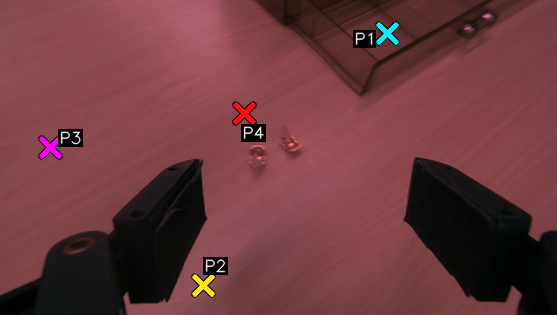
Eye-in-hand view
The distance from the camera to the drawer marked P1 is 23.5 cm.
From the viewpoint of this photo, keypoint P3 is 17.7 cm away.
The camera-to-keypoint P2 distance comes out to 14.2 cm.
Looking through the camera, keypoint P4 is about 19.3 cm away.
